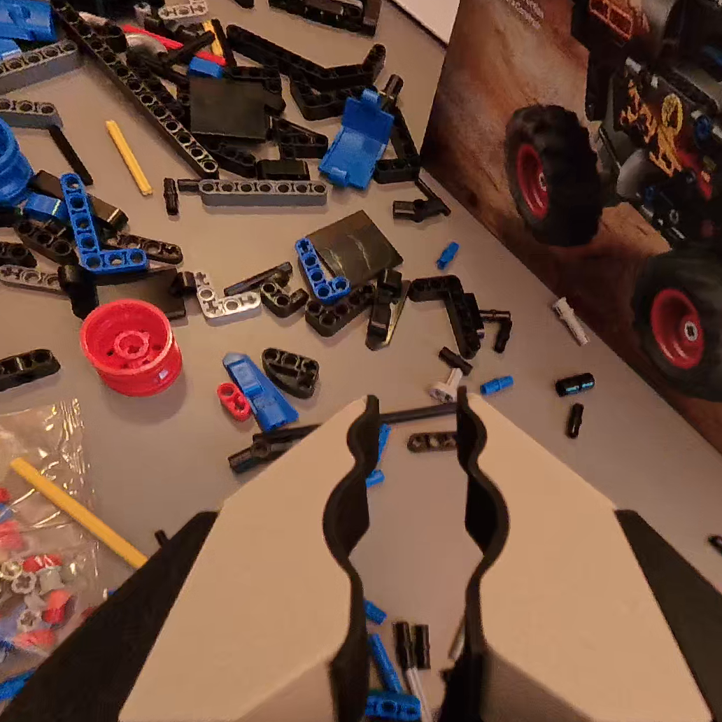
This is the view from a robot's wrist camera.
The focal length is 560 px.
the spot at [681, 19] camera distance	0.176m.
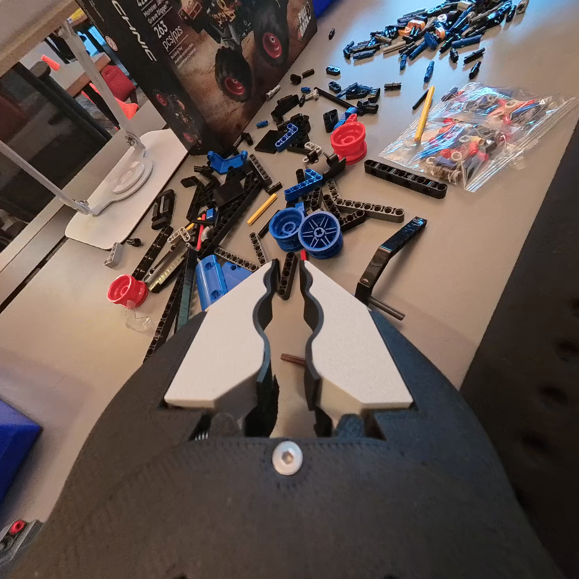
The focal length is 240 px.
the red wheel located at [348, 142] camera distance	0.208m.
